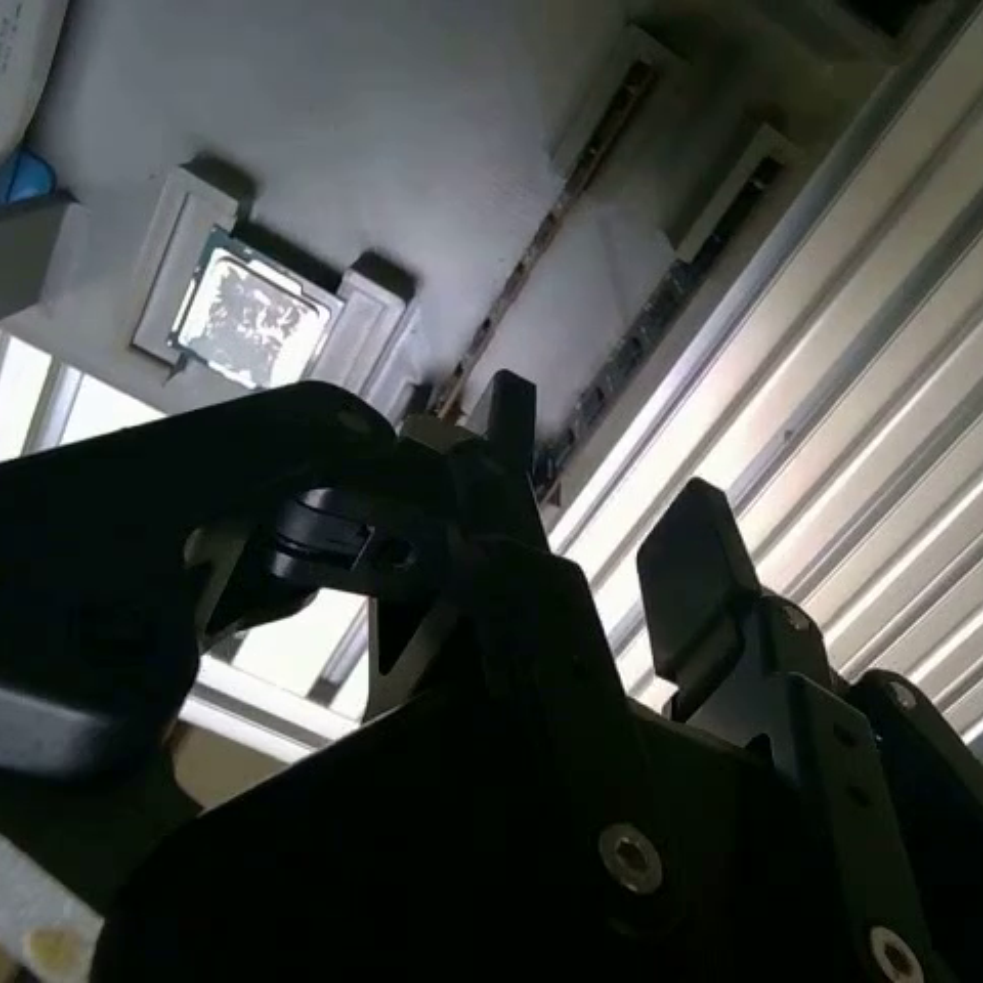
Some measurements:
From the image, the width of the square silver processor chip @ (254, 322) is estimated at four centimetres.
The camera is separated from the square silver processor chip @ (254, 322) by twenty-one centimetres.
